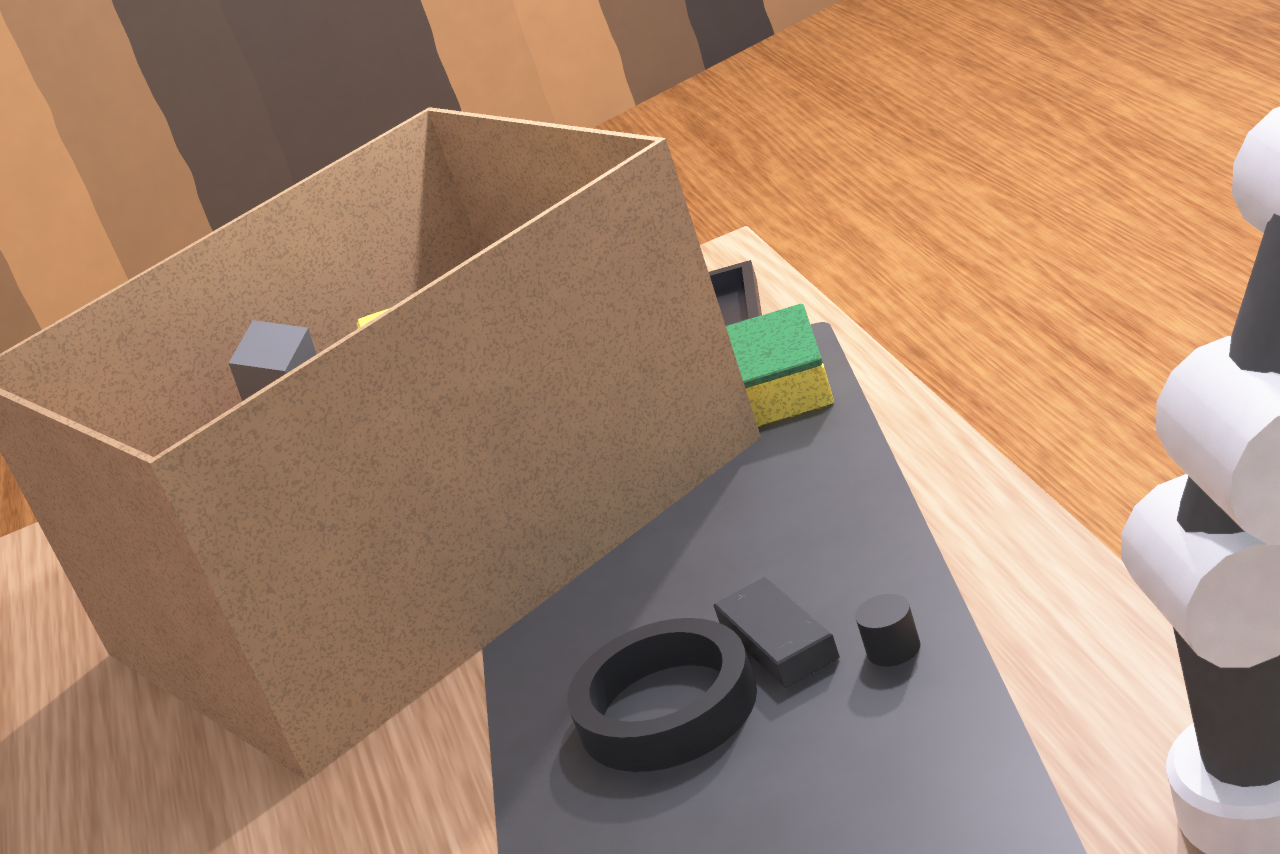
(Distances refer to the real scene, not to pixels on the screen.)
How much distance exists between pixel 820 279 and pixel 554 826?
7.183 feet

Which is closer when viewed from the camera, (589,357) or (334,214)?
(589,357)

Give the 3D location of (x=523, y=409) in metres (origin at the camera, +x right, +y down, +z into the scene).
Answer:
(-0.070, -0.010, 1.190)

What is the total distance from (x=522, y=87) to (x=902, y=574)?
2958 millimetres

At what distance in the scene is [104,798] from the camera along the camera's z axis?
119.0cm

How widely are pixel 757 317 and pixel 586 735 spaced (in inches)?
16.48

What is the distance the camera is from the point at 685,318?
125.8cm

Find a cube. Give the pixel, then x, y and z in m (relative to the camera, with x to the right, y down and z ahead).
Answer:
(268, 355), at (-0.240, -0.046, 1.285)

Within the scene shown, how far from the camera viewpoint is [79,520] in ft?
3.957

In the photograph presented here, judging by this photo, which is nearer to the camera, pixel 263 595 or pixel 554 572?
pixel 263 595

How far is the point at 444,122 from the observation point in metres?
1.400

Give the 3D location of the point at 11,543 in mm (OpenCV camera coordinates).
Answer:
(-483, 89, 1530)

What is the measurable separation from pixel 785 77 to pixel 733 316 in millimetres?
2594

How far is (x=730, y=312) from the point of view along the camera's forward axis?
1490mm

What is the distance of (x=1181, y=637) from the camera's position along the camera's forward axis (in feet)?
2.763

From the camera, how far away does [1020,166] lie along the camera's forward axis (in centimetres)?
329.5

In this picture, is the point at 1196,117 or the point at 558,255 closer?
the point at 558,255

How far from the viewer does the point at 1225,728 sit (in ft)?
2.795

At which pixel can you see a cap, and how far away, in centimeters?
(888, 630), 105.7 centimeters
